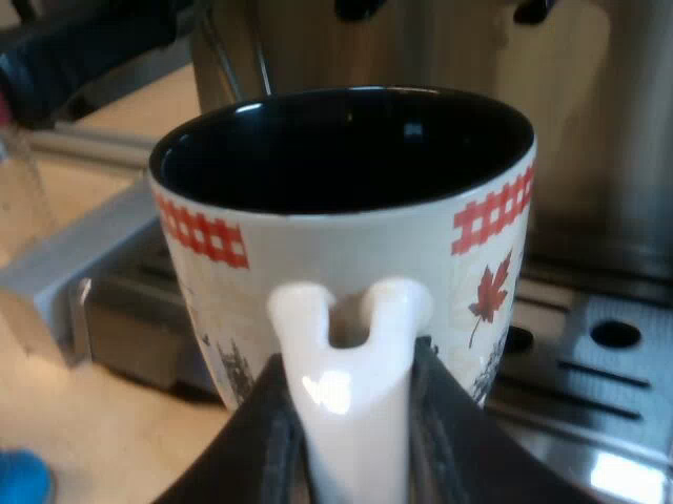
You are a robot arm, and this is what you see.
Question: What's the camera's distance to point (262, 238)?
Answer: 4.3 in

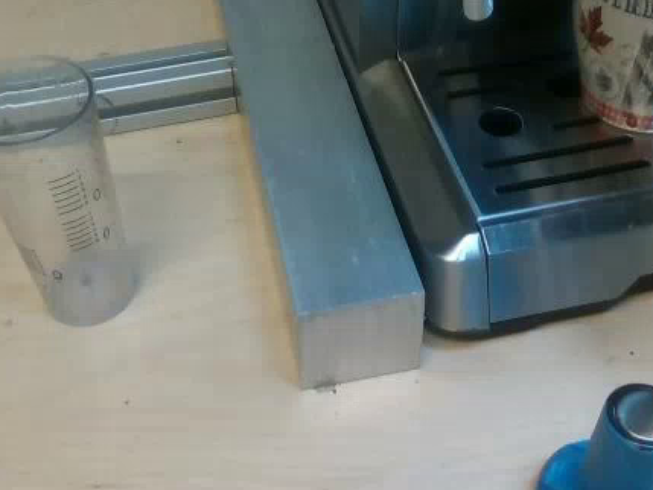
Question: What's the camera's distance to point (452, 159)?
Answer: 15.1 in

